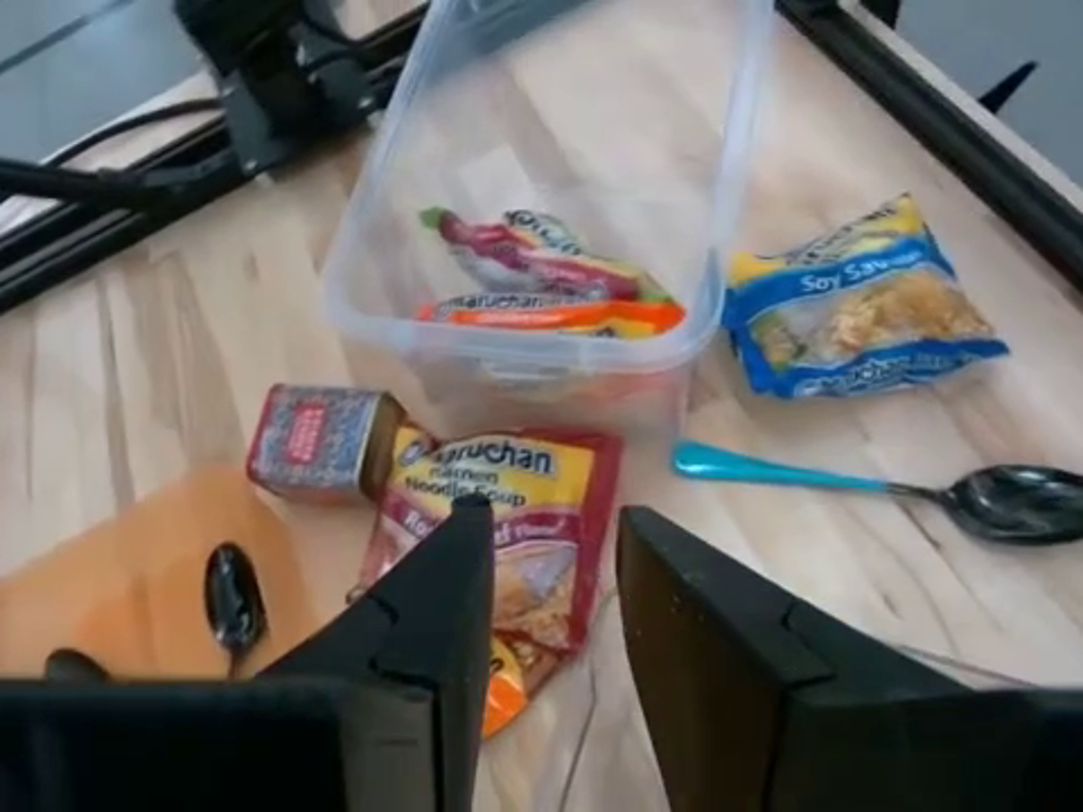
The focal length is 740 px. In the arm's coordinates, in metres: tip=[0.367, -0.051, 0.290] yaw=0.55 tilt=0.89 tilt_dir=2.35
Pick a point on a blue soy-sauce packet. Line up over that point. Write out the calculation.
Blue soy-sauce packet: at (860, 305)
Spot straight below the gripper: (677, 726)
Error right in the picture ≈ 0.120 m
Error up in the picture ≈ 0.198 m
Picture right, in the arm's axes = (cos(yaw), sin(yaw)) = (cos(0.55), sin(0.55)) = (0.853, 0.523)
Picture up, in the arm's axes = (-sin(yaw), cos(yaw)) = (-0.523, 0.853)
Move = error right × picture right + error up × picture up = 0.120 × (0.853, 0.523) + 0.198 × (-0.523, 0.853) = (-0.001, 0.232) m
Goal = tip + move = (0.367, -0.051) + (-0.001, 0.232) = (0.366, 0.181) m
Length of the move = √((-0.001)² + 0.232²) = 0.232 m
Lined up before the move (within 0.02 m)? 0.232 ≥ 0.02, so no
